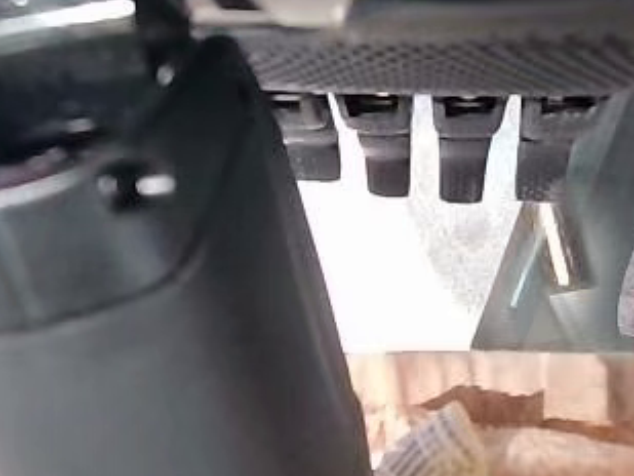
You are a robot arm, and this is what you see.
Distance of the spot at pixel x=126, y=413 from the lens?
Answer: The spot at pixel x=126, y=413 appears at a camera distance of 2.5 in.
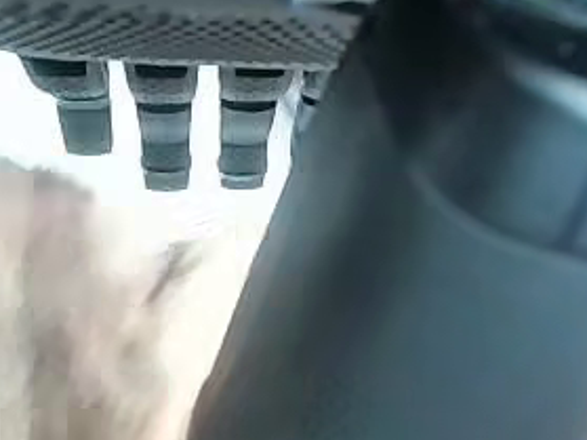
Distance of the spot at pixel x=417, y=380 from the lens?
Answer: The spot at pixel x=417, y=380 appears at a camera distance of 2.2 in.
